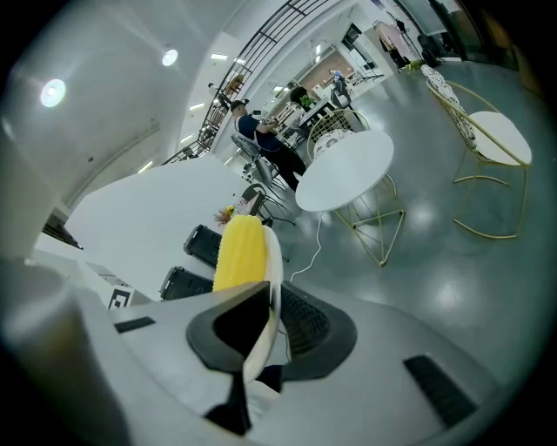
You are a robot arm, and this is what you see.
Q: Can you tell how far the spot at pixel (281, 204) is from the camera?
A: 2.60 meters.
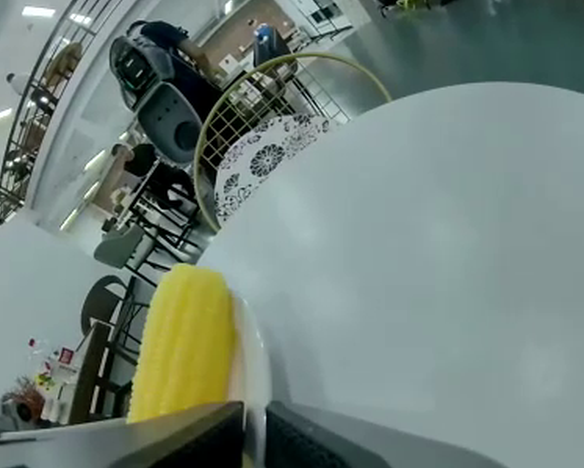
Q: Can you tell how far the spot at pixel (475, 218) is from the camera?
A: 0.12 meters.
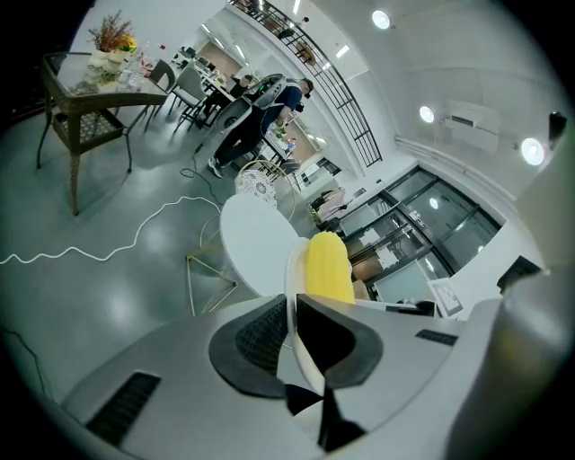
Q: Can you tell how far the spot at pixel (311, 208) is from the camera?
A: 4.93 meters.
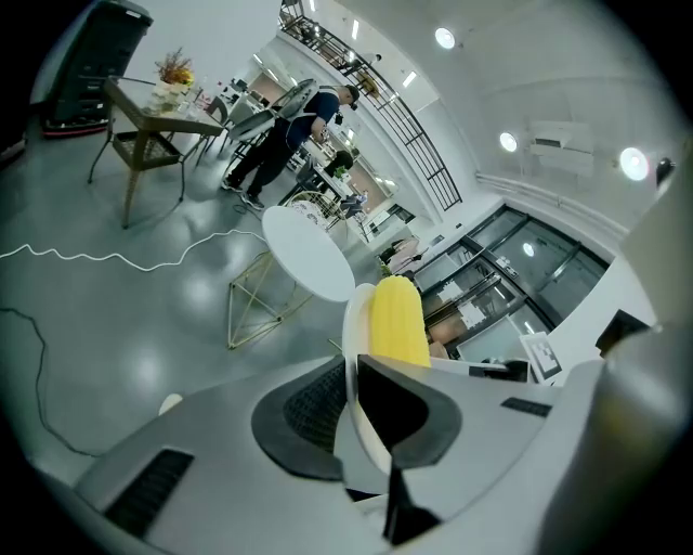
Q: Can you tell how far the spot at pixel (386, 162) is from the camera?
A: 4.60 meters.
